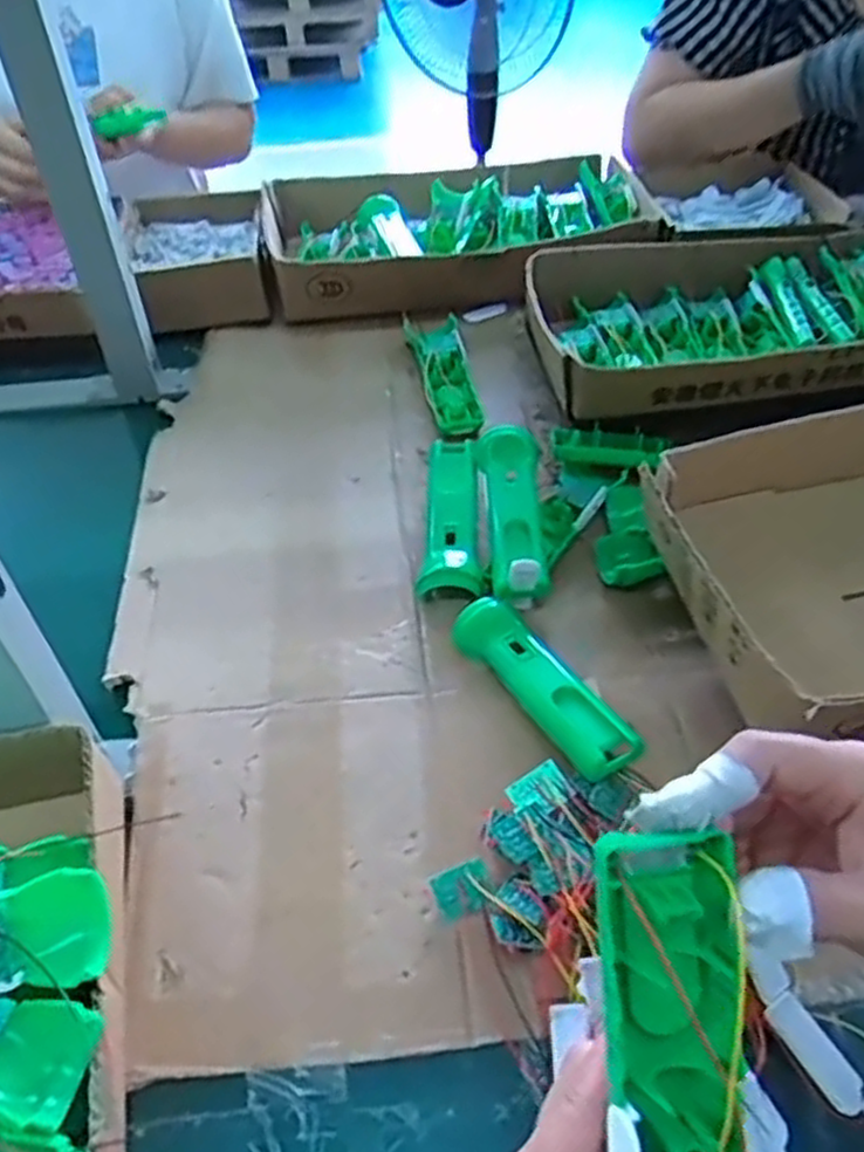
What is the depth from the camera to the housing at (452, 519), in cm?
70.0
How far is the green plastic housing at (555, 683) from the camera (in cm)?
58.2
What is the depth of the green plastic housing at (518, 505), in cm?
68.1
